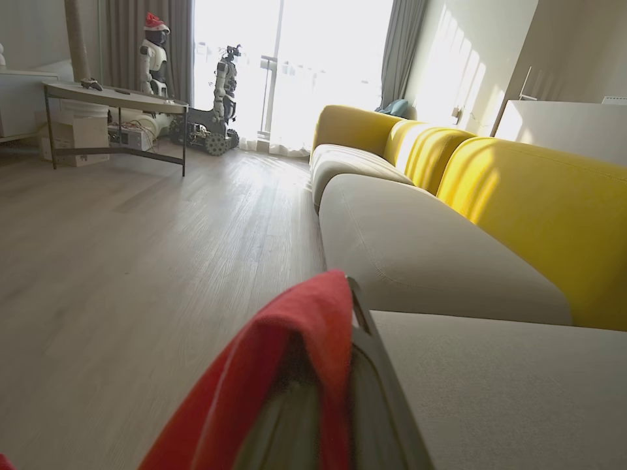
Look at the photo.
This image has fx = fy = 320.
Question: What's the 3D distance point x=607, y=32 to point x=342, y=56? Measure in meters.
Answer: Approximately 2.54 m

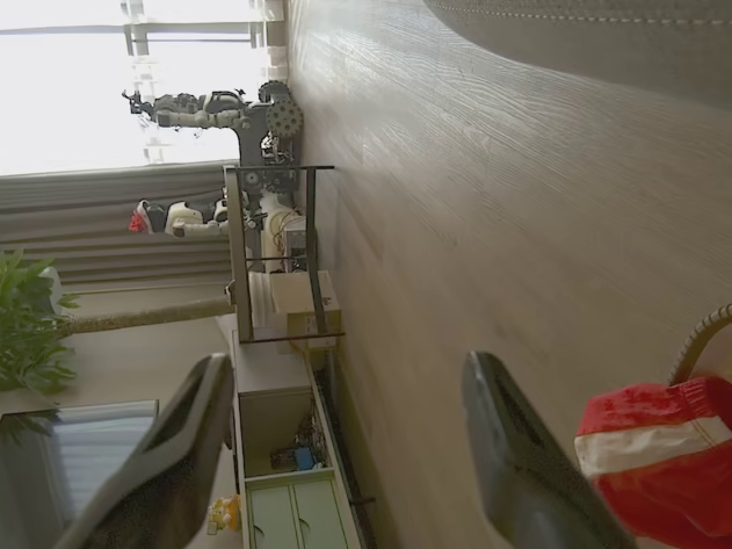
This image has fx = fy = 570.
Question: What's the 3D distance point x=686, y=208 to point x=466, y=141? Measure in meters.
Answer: Approximately 0.57 m

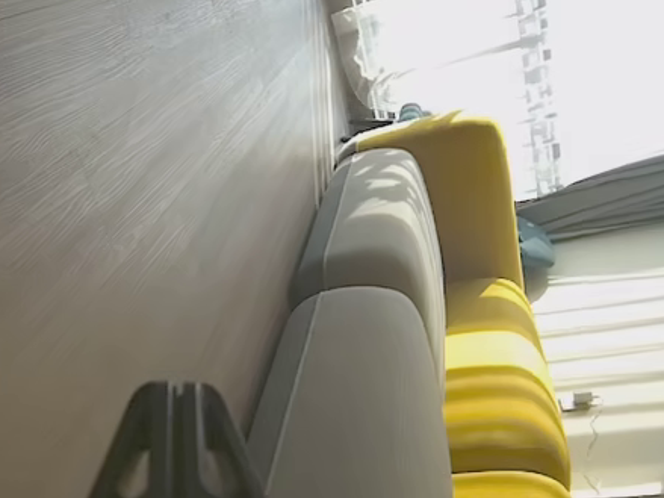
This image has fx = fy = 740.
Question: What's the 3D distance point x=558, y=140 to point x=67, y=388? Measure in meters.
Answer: Approximately 3.59 m

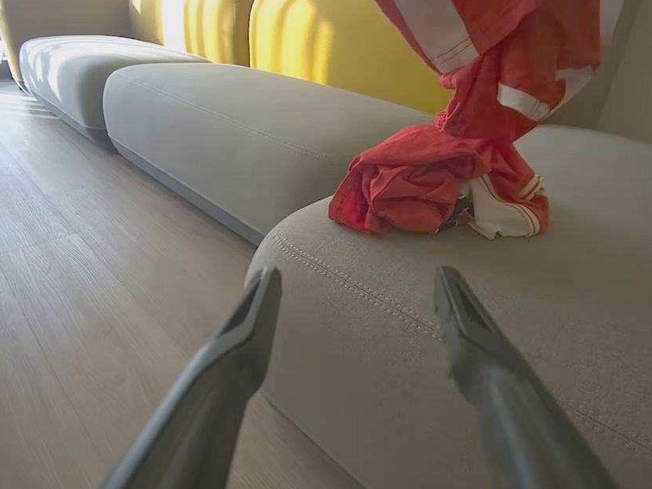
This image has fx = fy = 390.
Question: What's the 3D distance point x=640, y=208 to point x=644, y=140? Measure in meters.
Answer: Approximately 0.93 m

